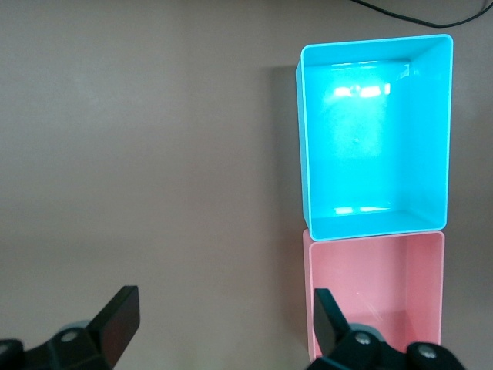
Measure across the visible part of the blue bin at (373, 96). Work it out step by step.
Actual size ~ 31.7 cm
Opposite edges: (373, 40), (383, 233)
Size in pixels = sqrt((383 - 373)**2 + (233 - 40)**2) = 193 px
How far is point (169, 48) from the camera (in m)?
0.550
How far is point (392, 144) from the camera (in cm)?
59.1
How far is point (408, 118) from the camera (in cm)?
58.1
